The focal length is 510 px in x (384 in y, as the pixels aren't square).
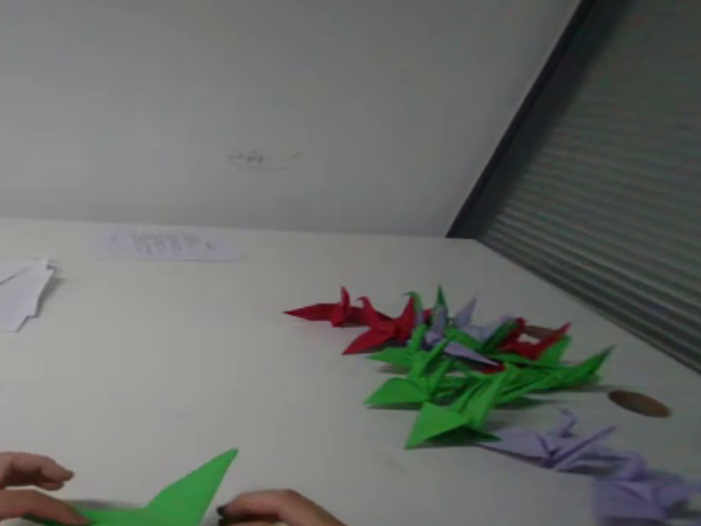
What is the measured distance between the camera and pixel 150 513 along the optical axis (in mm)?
299

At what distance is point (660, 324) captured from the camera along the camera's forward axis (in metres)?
0.982

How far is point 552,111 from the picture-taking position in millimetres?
1260

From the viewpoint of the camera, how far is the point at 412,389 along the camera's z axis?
0.608 m

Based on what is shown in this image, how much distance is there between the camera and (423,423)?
0.540 metres

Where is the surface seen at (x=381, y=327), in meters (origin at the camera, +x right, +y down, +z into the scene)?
(0.038, 0.111, 0.730)

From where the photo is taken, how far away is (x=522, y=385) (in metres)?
0.650

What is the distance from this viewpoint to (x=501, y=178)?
4.349 ft

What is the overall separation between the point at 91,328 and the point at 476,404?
1.440ft

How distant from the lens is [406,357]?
2.221 feet

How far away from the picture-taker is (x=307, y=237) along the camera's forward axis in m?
1.145

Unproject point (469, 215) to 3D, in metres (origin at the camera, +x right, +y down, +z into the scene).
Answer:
(0.224, -0.120, 1.350)

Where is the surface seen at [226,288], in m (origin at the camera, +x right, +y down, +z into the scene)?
(-0.177, 0.045, 0.792)
